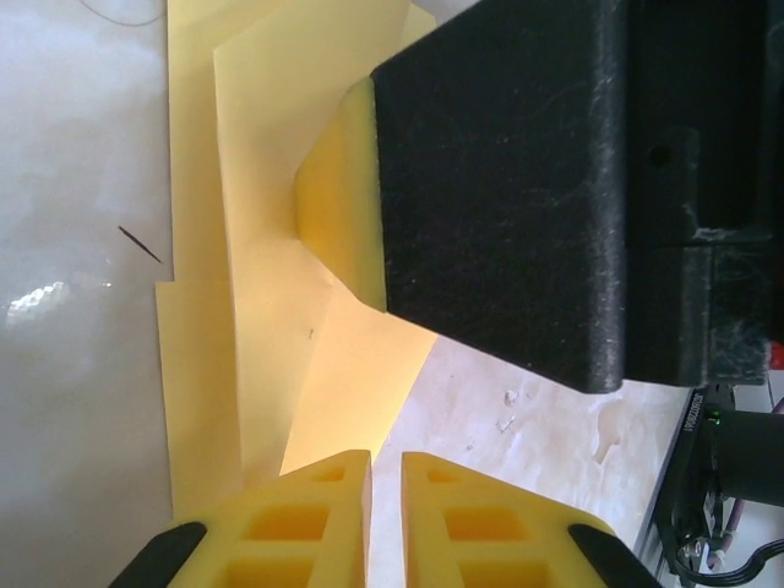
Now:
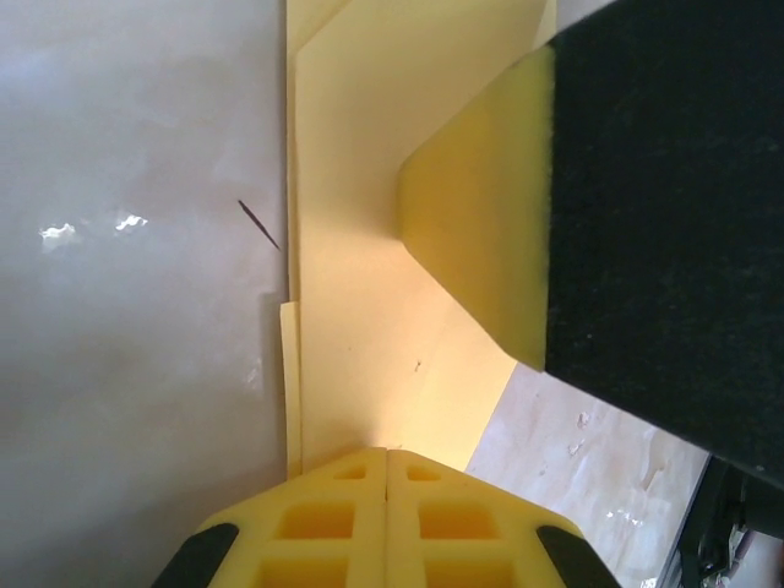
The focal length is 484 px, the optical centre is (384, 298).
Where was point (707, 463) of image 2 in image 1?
[676, 437]
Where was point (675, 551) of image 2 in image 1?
[650, 524]
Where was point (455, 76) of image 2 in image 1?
[317, 107]
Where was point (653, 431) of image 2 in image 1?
[598, 406]
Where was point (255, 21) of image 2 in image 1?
[118, 86]
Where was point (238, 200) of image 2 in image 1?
[118, 226]
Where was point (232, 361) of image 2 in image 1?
[126, 357]
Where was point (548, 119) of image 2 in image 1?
moved
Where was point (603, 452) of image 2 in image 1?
[540, 428]
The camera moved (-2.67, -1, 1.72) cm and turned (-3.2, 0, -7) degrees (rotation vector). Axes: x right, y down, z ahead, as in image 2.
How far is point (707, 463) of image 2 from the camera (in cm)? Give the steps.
Same point in image 1: (676, 437)
Lens distortion: small
Corrected for the turn = (676, 437) rotated by (3.2, 0, 7) degrees = (654, 442)
Parallax in x = 654 − 707 = -53 px
Pixels from centre = 654 − 384 = 270 px
Depth = (focal length × move right − pixels from centre × move ahead) / parallax = (484 × (-2.67) − 270 × 1.72) / (-53) = (-1292.28 − 464.4) / (-53) = -1756.68 / (-53) = 33.1 cm
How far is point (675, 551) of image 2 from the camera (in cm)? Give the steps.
Same point in image 1: (650, 524)
Lens distortion: small
Corrected for the turn = (650, 524) rotated by (3.2, 0, 7) degrees = (616, 522)
Parallax in x = 616 − 675 = -59 px
Pixels from centre = 616 − 384 = 232 px
Depth = (focal length × move right − pixels from centre × move ahead) / parallax = (484 × (-2.67) − 232 × 1.72) / (-59) = (-1292.28 − 399.04) / (-59) = -1691.32 / (-59) = 28.7 cm
